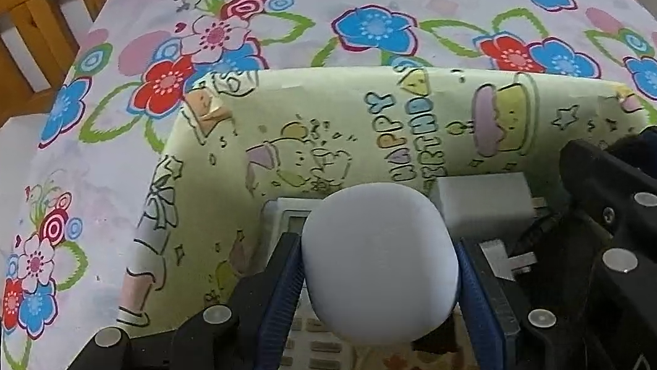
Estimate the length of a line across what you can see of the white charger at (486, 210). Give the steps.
True span ~ 3.1 cm
Endpoints: (484, 175), (488, 240)
Apparent span = sqrt((488 - 484)**2 + (240 - 175)**2) = 65 px
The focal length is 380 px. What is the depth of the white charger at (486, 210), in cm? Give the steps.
Distance = focal length * true span / apparent span = 380 * 3.1 / 65 = 18.1 cm
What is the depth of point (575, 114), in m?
0.157
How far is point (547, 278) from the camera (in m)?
0.160
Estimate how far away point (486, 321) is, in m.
0.076
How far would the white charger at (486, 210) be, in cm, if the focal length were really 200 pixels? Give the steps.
Distance = focal length * true span / apparent span = 200 * 3.1 / 65 = 9.5 cm
